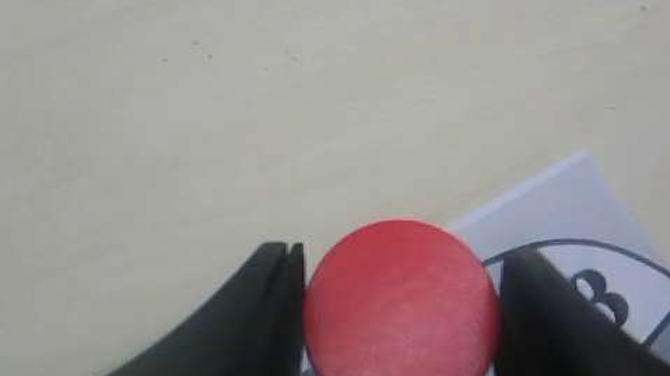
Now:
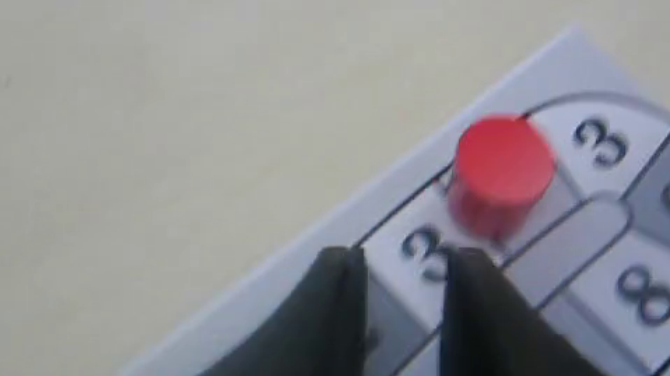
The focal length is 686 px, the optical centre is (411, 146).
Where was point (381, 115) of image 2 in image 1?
[342, 226]
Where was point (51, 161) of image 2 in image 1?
out of view
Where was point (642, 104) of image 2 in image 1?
[650, 261]
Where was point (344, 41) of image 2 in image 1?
[316, 137]
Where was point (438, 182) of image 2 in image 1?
hidden
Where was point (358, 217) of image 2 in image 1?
hidden
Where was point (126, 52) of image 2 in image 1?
[63, 112]
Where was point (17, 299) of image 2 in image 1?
out of view
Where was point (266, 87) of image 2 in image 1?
[214, 174]
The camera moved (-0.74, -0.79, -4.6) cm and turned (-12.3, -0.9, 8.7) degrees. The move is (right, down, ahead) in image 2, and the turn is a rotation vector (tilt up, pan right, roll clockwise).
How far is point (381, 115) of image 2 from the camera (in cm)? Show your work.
In image 1: (342, 226)
Lens distortion: small
With the camera's turn undone = (342, 226) rotated by (12.3, 0.9, -8.7) degrees = (355, 87)
Disparity in y = 87 − 115 = -28 px
Pixels from centre = 87 − 146 = -59 px
Depth = (focal length × move down − pixels from centre × move ahead) ÷ disparity = (686 × (-0.79) − (-59) × (-4.6)) ÷ (-28) = (-541.94 − 271.4) ÷ (-28) = -813.34 ÷ (-28) = 29.0 cm
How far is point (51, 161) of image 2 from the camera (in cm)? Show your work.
In image 1: out of view, so can't triangulate
Estimated depth ≈ 28.8 cm
